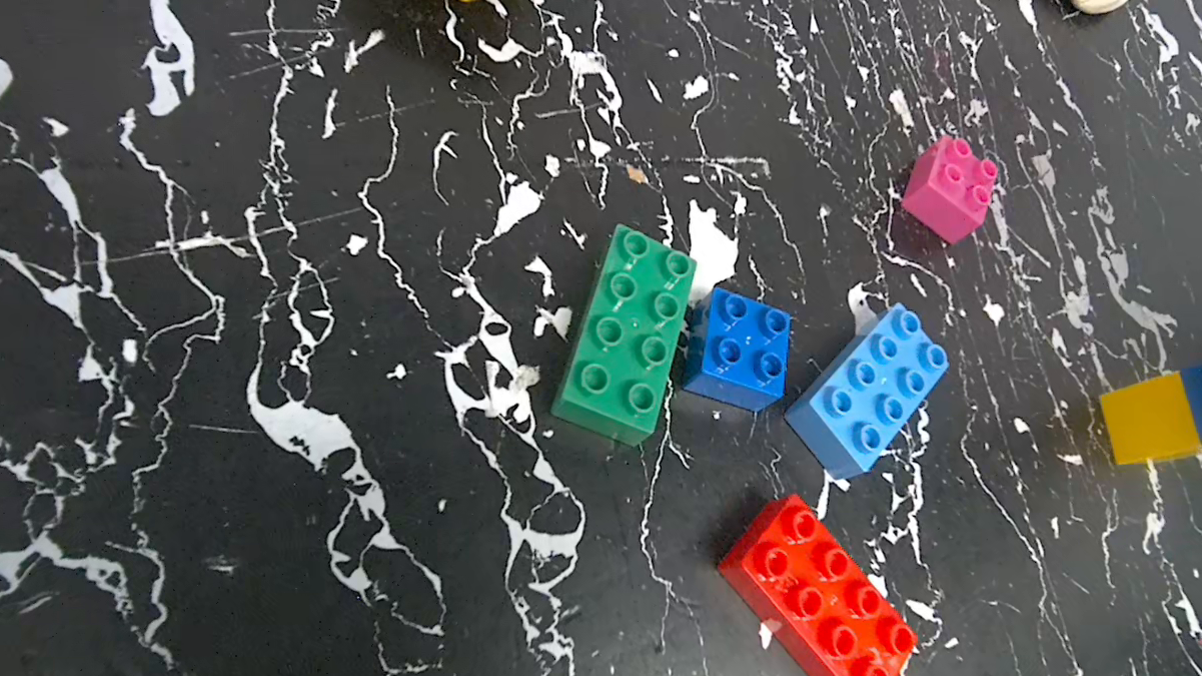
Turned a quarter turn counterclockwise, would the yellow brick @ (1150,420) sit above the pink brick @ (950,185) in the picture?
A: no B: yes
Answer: B
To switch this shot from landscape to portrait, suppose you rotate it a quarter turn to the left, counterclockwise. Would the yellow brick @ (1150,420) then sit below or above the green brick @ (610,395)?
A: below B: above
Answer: B
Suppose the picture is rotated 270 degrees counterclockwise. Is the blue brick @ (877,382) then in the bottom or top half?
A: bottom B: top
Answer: A
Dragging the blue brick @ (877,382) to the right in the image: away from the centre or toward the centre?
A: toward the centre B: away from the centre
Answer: B
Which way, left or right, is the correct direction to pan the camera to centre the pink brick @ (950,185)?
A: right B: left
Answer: A
